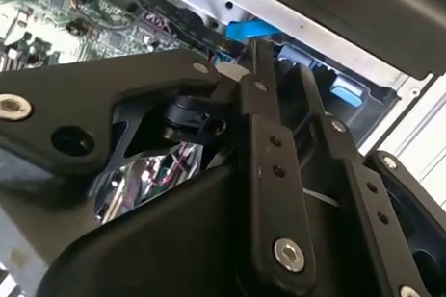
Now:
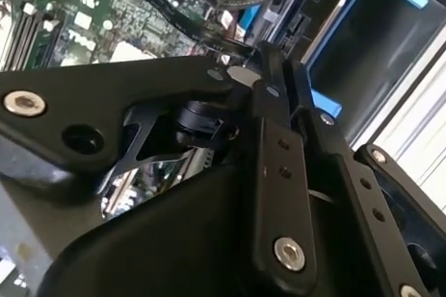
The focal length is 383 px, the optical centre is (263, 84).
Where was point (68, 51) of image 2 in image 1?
hidden
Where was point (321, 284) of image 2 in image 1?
on the gripper
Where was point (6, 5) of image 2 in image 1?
out of view
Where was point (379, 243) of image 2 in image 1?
on the gripper
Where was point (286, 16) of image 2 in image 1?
hidden
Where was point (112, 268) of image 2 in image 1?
on the gripper
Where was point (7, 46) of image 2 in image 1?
out of view
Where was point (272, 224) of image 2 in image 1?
on the gripper
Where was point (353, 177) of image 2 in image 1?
on the gripper
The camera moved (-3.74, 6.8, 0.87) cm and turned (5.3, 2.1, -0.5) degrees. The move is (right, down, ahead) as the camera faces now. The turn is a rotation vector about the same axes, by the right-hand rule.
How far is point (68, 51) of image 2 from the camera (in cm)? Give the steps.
Match in image 1: hidden, so can't triangulate
Estimated depth ≈ 36.1 cm
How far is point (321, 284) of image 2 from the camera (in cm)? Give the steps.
Match in image 1: it moves with the camera, so can't triangulate
Estimated depth ≈ 7.0 cm
